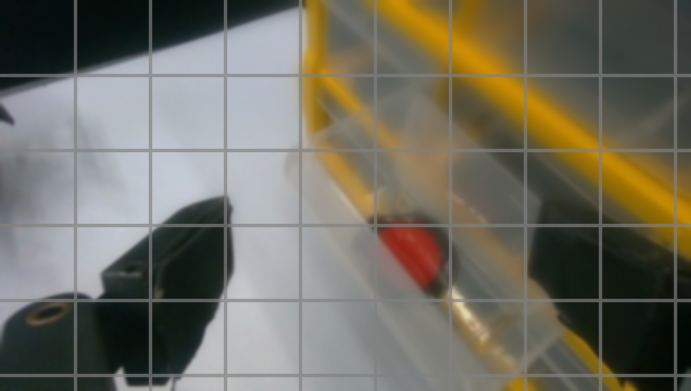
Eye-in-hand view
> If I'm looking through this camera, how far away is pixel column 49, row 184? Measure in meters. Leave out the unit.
0.370
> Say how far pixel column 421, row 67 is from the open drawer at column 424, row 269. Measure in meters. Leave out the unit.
0.112
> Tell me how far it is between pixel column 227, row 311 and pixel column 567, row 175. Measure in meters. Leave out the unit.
0.274
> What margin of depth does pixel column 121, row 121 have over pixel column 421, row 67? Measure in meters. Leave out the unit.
0.233
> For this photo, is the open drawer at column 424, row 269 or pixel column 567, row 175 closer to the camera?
pixel column 567, row 175
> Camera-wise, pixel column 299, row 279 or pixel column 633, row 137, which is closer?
pixel column 633, row 137
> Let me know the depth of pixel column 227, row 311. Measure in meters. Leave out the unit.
0.306
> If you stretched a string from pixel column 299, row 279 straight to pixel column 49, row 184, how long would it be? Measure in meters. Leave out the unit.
0.286
